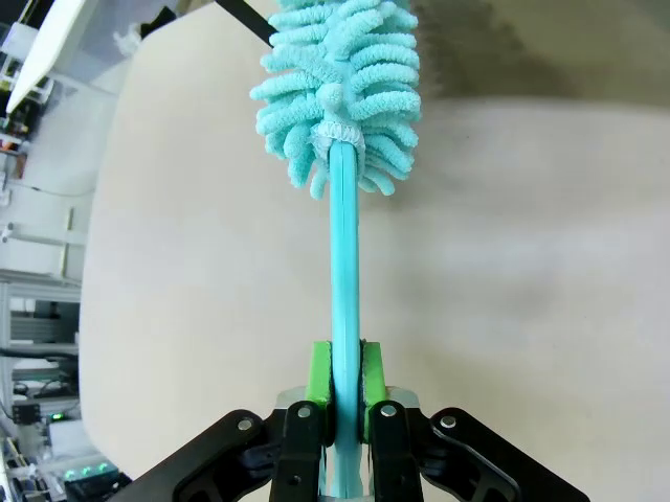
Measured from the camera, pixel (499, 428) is 203 mm away.
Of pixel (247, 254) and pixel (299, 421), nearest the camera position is pixel (299, 421).
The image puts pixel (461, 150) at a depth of 234 mm.
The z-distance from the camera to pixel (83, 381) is 428 mm.
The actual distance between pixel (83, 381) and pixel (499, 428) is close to 515 mm.
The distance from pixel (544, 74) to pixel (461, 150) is 83 mm.
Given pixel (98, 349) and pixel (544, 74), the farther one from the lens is pixel (98, 349).
